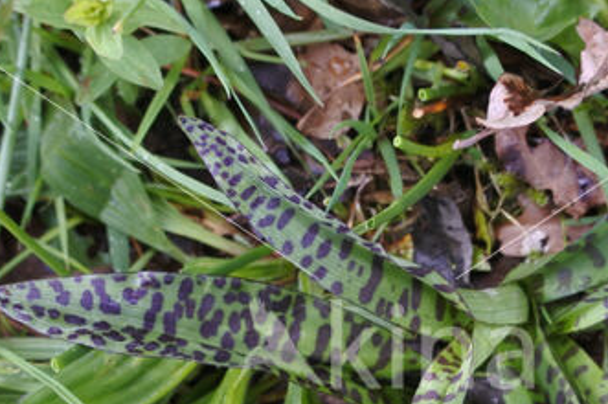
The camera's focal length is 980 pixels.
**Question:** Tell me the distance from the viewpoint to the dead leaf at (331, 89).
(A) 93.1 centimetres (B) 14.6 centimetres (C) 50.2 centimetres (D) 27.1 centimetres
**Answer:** D

